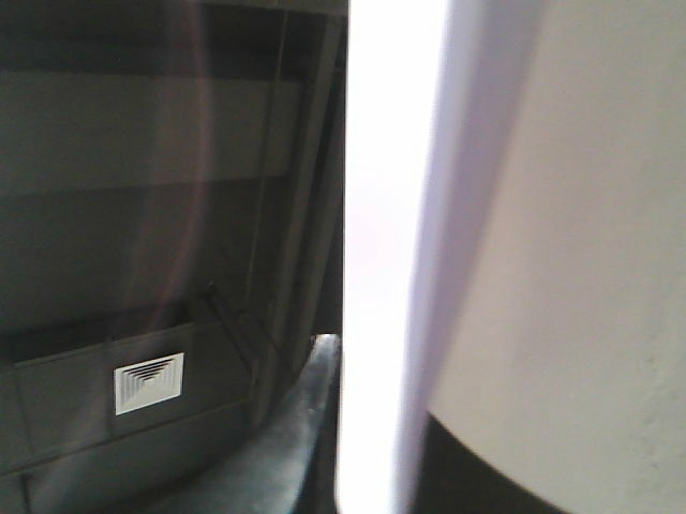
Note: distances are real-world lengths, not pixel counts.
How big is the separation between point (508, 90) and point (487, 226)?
0.035 meters

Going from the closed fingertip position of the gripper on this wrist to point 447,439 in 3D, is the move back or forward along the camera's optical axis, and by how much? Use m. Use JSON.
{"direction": "back", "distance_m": 0.042}

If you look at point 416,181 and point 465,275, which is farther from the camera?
point 465,275

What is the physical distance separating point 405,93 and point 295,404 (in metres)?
0.054

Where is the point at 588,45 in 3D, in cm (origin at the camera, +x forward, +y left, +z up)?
(14.5, -6.7, 5.3)

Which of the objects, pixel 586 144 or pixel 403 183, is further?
pixel 586 144

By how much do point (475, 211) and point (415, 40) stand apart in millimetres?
60

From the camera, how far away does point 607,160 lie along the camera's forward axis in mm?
149

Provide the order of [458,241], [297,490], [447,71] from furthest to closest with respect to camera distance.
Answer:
[458,241], [447,71], [297,490]

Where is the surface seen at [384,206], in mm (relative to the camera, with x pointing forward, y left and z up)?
(92, -8, 6)

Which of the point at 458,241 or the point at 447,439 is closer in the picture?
the point at 447,439

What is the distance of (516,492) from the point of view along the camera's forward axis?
0.218ft

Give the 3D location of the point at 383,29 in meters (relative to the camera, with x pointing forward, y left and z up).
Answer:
(0.083, -0.007, 0.033)

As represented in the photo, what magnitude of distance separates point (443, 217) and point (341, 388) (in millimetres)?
43

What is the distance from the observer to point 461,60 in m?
0.092

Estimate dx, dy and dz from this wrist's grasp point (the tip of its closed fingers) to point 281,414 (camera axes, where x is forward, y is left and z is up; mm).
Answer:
(-37, 9, 3)

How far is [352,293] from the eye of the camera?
0.101 metres

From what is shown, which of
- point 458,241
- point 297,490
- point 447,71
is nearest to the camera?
point 297,490

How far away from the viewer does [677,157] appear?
0.142 m

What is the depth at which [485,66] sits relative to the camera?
104mm

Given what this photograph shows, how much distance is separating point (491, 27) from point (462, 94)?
1.8 cm

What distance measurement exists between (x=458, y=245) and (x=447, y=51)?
59 millimetres

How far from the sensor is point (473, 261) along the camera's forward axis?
5.52 inches

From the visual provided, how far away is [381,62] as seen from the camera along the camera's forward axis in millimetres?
85

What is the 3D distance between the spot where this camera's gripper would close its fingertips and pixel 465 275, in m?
0.044

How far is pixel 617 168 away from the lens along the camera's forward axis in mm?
150
